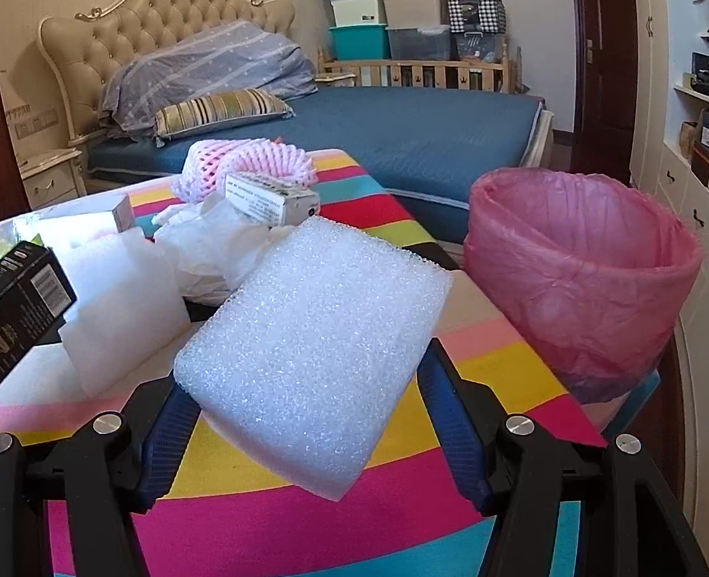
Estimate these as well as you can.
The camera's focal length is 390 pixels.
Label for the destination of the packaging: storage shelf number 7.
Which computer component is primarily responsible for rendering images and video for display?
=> The graphics processing unit (GPU)
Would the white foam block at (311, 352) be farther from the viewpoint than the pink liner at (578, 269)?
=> No
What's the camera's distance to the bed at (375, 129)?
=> Roughly 120.3 cm from the viewpoint.
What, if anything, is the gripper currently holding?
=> A white foam block
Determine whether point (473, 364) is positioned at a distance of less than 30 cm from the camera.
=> Yes
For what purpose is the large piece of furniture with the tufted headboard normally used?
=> Sleeping or resting
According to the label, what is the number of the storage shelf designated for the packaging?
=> 7
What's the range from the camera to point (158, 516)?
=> Roughly 13.8 cm.
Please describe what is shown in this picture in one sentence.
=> A gripper holds a white foam block above a table with a colourful striped cover in a bedroom, with packaging items on the table, a bin with a pink liner beside it and a bed behind.
